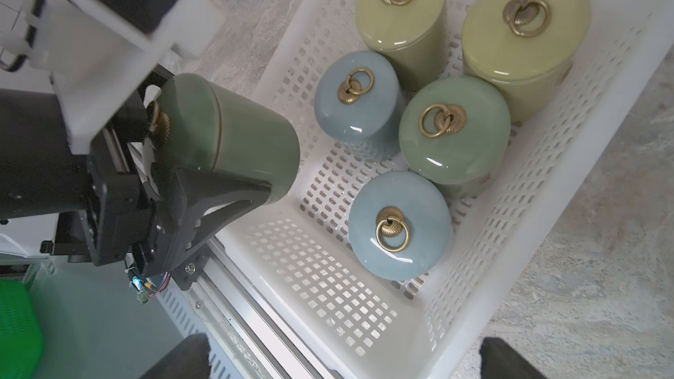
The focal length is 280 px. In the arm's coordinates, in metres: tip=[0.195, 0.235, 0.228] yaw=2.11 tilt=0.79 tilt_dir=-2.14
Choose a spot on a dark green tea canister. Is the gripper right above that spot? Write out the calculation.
Dark green tea canister: at (239, 137)
Going straight down, the gripper lands at: (433, 285)
Error right in the image ≈ -0.096 m
Error up in the image ≈ 0.098 m
Image right, in the arm's axes = (cos(yaw), sin(yaw)) = (cos(2.11), sin(2.11)) = (-0.513, 0.858)
Image up, in the arm's axes = (-sin(yaw), cos(yaw)) = (-0.858, -0.513)
Move = error right × image right + error up × image up = -0.096 × (-0.513, 0.858) + 0.098 × (-0.858, -0.513) = (-0.035, -0.133) m
Goal = tip + move = (0.195, 0.235) + (-0.035, -0.133) = (0.160, 0.102) m
Distance to move = √((-0.035)² + (-0.133)²) = 0.138 m
Lined up (within 0.02 m)? 0.138 ≥ 0.02, so no
